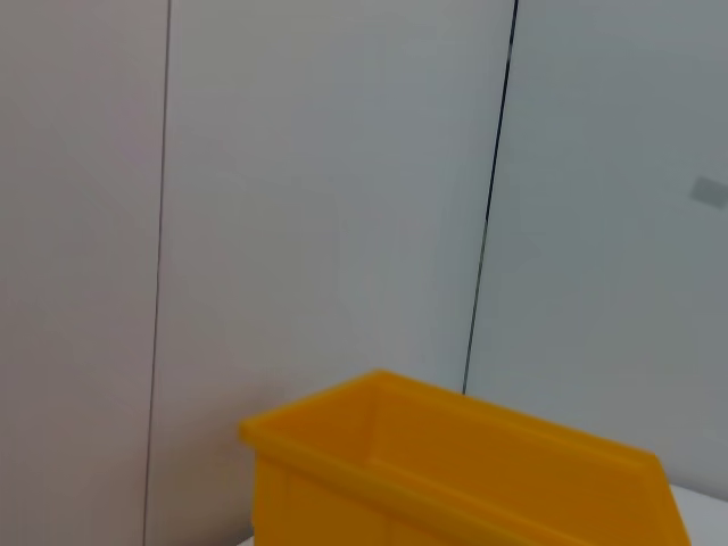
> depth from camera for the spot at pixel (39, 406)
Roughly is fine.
Roughly 14 inches from the viewpoint.
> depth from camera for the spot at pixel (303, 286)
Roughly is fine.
Roughly 20 inches from the viewpoint.
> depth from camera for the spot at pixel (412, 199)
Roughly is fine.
Roughly 23 inches from the viewpoint.
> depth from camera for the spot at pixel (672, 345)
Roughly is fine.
Roughly 25 inches from the viewpoint.
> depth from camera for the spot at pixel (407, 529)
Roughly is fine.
Roughly 12 inches from the viewpoint.
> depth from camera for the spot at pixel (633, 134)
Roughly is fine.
Roughly 25 inches from the viewpoint.
